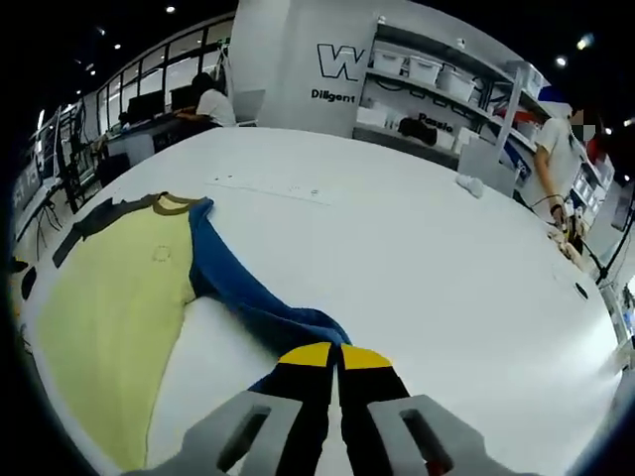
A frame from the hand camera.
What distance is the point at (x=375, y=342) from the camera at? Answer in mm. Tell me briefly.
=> Looking through the camera, the point at (x=375, y=342) is about 196 millimeters away.
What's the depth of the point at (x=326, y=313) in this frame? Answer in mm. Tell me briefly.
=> The point at (x=326, y=313) sits 214 millimeters from the camera.
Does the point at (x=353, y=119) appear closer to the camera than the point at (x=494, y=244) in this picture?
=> Nope
